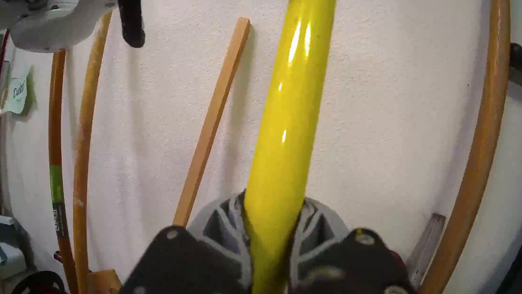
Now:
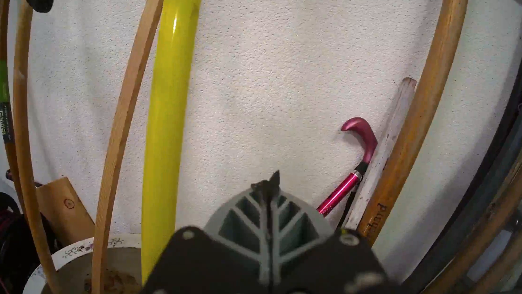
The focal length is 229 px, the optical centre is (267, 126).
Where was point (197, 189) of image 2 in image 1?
out of view
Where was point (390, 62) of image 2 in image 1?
[420, 199]
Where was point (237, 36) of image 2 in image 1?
hidden
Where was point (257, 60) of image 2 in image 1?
hidden
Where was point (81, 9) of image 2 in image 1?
[138, 134]
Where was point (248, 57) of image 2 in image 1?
hidden
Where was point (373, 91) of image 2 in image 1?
[404, 225]
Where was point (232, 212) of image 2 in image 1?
on the gripper
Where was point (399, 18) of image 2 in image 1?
[427, 158]
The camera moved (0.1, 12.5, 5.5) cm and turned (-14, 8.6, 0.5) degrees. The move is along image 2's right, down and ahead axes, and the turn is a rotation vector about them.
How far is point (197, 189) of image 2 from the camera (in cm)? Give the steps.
Match in image 1: out of view, so can't triangulate
Depth: about 44.4 cm
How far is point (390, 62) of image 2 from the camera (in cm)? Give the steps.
Match in image 1: (420, 199)
Lens distortion: too large to triangulate
Depth: about 34.6 cm
